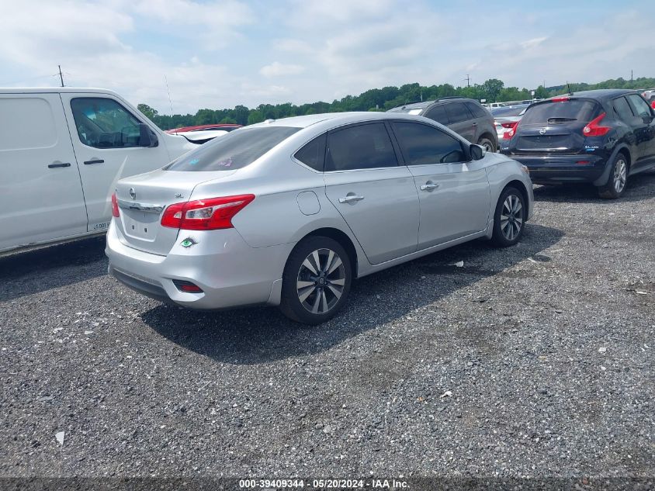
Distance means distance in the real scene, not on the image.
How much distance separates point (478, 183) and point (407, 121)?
108cm

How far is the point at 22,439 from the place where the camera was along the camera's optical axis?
3216 mm

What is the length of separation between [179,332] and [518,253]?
383cm

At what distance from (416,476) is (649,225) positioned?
5935 mm

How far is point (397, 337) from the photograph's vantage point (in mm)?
4230

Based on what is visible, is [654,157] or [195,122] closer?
[654,157]

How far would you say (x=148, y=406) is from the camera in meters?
3.49

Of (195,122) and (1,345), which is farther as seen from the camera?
(195,122)

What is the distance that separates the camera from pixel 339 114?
17.0 ft

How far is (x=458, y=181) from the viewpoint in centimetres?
565

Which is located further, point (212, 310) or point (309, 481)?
point (212, 310)

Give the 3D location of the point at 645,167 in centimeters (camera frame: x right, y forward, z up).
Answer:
(555, 964, 136)

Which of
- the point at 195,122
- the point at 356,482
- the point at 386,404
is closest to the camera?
the point at 356,482

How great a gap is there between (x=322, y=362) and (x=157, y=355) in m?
1.28

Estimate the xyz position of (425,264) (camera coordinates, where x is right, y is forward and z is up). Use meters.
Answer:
(1.08, 6.09, -0.21)

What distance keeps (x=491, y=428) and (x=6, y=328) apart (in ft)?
13.8

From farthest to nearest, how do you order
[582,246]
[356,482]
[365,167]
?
[582,246] → [365,167] → [356,482]

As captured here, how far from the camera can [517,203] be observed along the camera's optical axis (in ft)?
21.4

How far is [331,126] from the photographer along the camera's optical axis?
189 inches

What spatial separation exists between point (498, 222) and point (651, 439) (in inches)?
142

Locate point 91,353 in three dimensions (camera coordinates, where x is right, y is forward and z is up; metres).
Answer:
(-1.83, 4.29, -0.84)

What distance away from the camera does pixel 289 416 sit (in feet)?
10.8

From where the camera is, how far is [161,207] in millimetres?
4083
